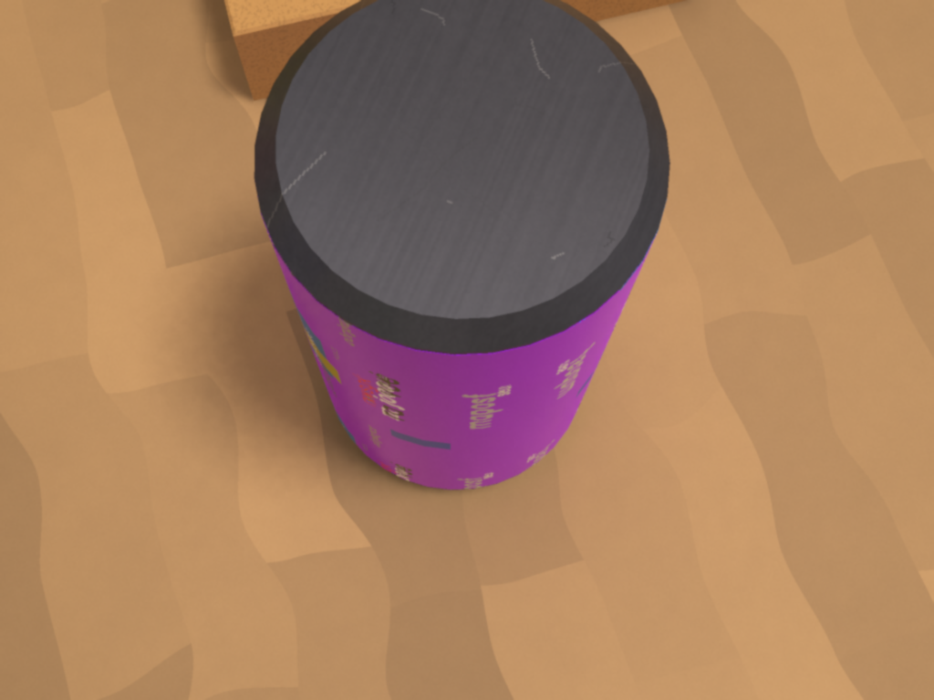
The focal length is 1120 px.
Prompt: Estimate the camera's range to the can at (460, 221). Use inches. Digits only.
Response: 6.7

Prompt: Give me the depth of the surface at (565, 411). Use inches. Digits only.
Response: 9.5

Prompt: When you look at this picture and think about how far things are from the camera, which would you say is nearer, the surface at (448, 446) or the surface at (422, 117)?
Response: surface at (422, 117)

Prompt: Is the surface at (326, 131) at a shallower depth than the surface at (124, 573)?
Response: yes

Prompt: Guess how far the surface at (597, 313) is from the lens. Use inches. Digits only.
Response: 6.8

Prompt: If I'm looking through this camera, how far away is the surface at (652, 149), in inches? Digits only.
Response: 6.9

